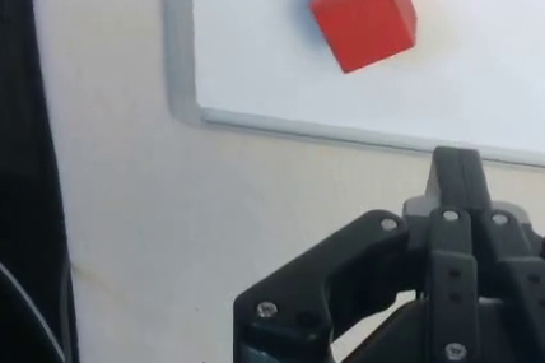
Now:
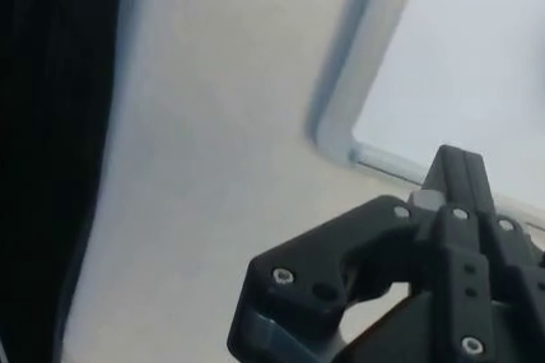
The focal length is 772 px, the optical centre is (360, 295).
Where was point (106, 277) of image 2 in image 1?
[83, 247]
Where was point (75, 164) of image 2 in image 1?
hidden
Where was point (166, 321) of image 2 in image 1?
[134, 273]
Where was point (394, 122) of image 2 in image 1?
[220, 88]
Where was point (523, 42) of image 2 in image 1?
[278, 12]
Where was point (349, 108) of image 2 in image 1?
[188, 86]
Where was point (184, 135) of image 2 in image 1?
[94, 131]
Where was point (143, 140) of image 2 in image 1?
[70, 141]
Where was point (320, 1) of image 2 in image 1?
[142, 18]
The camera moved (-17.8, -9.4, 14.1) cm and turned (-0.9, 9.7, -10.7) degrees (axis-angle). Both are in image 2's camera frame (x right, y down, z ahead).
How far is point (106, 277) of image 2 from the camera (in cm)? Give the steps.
Same point in image 1: (83, 247)
Lens distortion: small
With the camera's turn undone = (83, 247) rotated by (0.9, -9.7, 10.7) degrees = (-59, 163)
Shift in x = -59 − 106 = -165 px
Pixels from centre = -59 − 360 = -419 px
Depth = (focal length × move right − pixels from centre × move ahead) / shift = (772 × (-17.8) − (-419) × 14.1) / (-165) = (-13741.6 − (-5907.9)) / (-165) = -7833.7 / (-165) = 47.5 cm
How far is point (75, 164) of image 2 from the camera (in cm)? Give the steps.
Same point in image 1: hidden, so can't triangulate
Depth by eye ≈ 109.0 cm
